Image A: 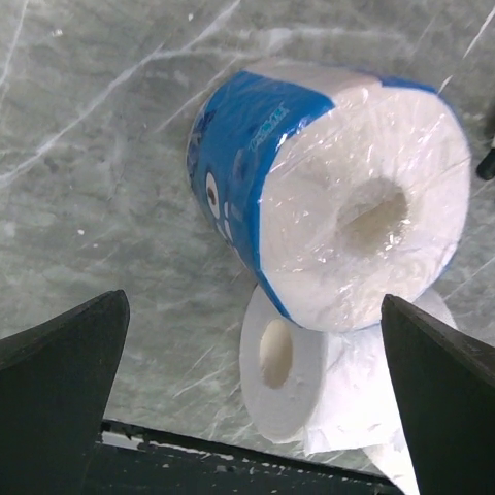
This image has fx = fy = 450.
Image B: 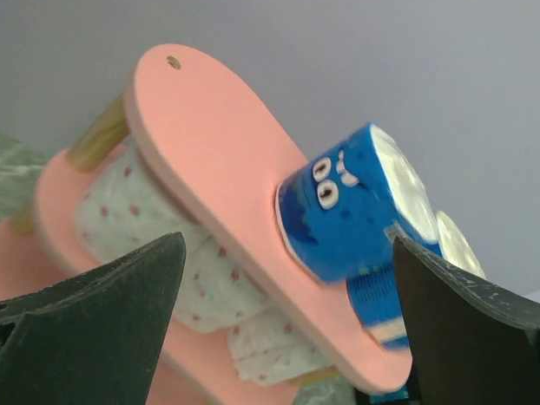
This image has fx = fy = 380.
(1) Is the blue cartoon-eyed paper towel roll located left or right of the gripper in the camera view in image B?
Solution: right
